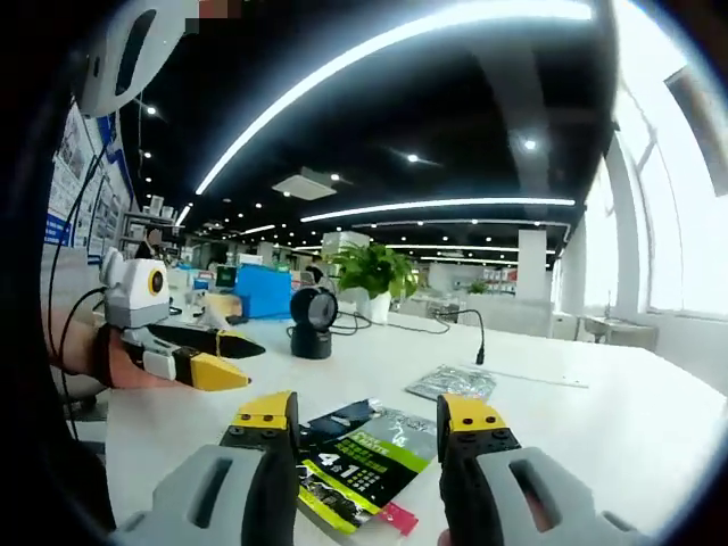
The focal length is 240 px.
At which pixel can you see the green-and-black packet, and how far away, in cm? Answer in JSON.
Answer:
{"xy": [362, 458], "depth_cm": 15.2}

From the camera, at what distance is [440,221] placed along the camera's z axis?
16.592 ft

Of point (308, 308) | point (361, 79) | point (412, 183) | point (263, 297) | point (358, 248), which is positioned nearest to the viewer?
point (308, 308)

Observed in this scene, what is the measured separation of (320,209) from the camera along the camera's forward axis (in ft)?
17.293

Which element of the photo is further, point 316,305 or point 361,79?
point 361,79

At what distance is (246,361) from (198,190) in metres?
5.667

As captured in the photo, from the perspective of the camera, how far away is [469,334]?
2.640ft

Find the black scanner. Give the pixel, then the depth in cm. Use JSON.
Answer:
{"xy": [312, 322], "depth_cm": 41.8}

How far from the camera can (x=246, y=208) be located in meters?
5.358

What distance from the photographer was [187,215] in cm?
513.5

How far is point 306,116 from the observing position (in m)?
2.444

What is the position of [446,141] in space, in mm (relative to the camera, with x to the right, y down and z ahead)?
(896, -1826, 2690)

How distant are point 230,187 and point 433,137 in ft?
14.096

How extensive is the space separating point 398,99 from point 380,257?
226.6 centimetres

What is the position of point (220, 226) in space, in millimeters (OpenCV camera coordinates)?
(-4243, -1460, 5373)

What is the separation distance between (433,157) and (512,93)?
1605 mm

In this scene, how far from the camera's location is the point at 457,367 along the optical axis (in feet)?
1.464

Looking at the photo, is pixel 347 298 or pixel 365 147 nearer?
pixel 347 298

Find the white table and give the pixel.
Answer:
(637, 421)

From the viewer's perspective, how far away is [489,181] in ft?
11.054
